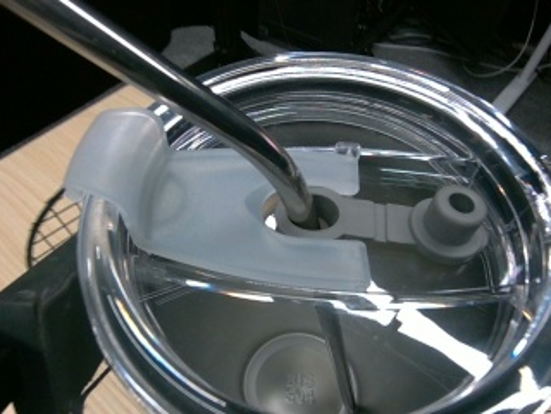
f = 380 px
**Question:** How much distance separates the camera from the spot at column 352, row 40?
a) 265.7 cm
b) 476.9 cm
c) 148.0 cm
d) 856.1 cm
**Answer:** c

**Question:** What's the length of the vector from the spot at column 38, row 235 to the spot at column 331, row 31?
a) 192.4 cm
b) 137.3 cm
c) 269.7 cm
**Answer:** b

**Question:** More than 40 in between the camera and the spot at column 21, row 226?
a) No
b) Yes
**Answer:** a

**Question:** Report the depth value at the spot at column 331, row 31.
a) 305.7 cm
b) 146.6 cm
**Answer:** b

